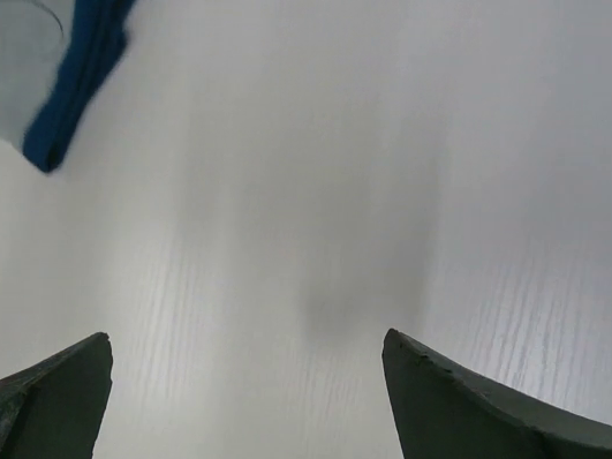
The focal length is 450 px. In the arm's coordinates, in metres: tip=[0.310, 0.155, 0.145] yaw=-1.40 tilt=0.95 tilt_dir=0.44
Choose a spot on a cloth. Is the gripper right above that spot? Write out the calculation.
Cloth: at (42, 81)
Going straight down, the gripper lands at: (327, 321)
Error right in the picture ≈ -0.194 m
Error up in the picture ≈ 0.161 m
Picture right, in the arm's axes = (cos(yaw), sin(yaw)) = (cos(-1.40), sin(-1.40)) = (0.170, -0.985)
Picture up, in the arm's axes = (-sin(yaw), cos(yaw)) = (0.985, 0.170)
Move = error right · picture right + error up · picture up = -0.194 · (0.170, -0.985) + 0.161 · (0.985, 0.170) = (0.126, 0.218) m
Goal = tip + move = (0.310, 0.155) + (0.126, 0.218) = (0.436, 0.373) m
Length of the move = √(0.126² + 0.218²) = 0.252 m
Lined up (within 0.02 m)? 0.252 ≥ 0.02, so no
